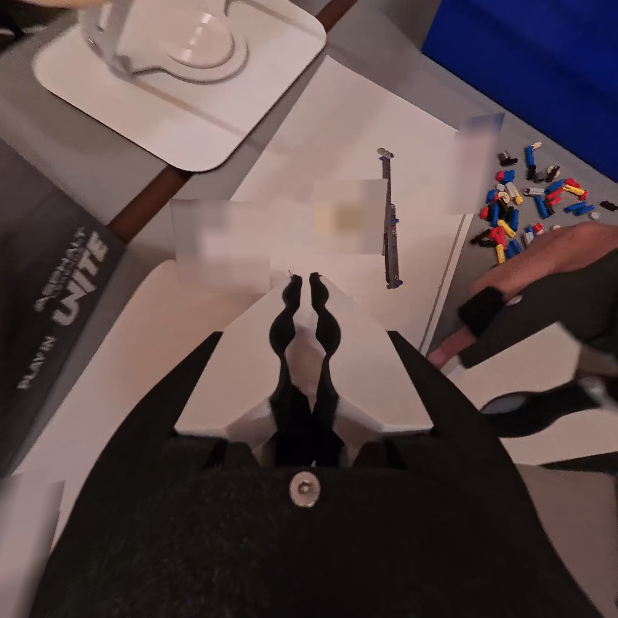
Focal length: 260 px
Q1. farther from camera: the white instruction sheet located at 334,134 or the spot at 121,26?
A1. the white instruction sheet located at 334,134

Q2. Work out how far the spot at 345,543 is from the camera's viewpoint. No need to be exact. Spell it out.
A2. forty-three millimetres

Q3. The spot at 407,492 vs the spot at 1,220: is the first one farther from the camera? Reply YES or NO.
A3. NO

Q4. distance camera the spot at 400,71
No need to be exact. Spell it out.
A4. two hundred seventy-four millimetres

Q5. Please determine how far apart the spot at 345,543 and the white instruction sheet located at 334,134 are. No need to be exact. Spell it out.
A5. two hundred seventy-seven millimetres

